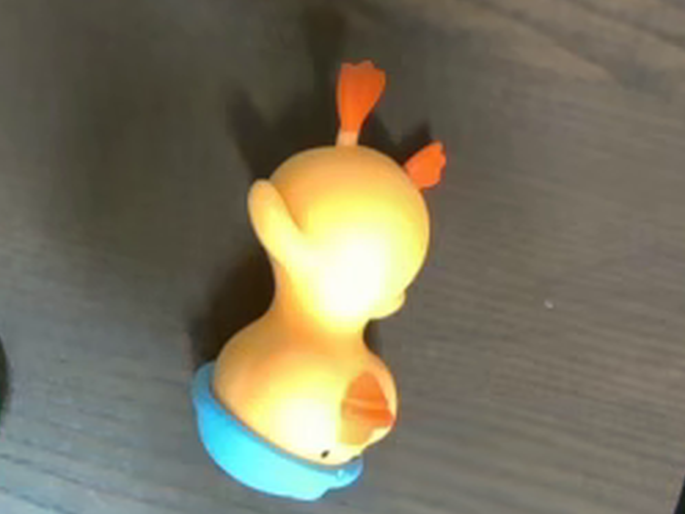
1. Guess how far pixel [367, 507] is from the lens. In cm, please.
29.4 cm
2. Guess how far pixel [422, 344] is from the lens. In cm, please.
30.3 cm
3. Guess how far pixel [639, 116] is from the lens. In cm, please.
33.0 cm
4. Guess how far pixel [86, 408] is from the lens. In cm, please.
27.6 cm
5. Guess how far pixel [17, 83] is from the lens. In cm, please.
28.0 cm
6. Guess how far pixel [485, 45] is from the lens. In cm, please.
31.9 cm
7. is pixel [661, 432] closer than 57 cm to the camera
Yes or no?
yes
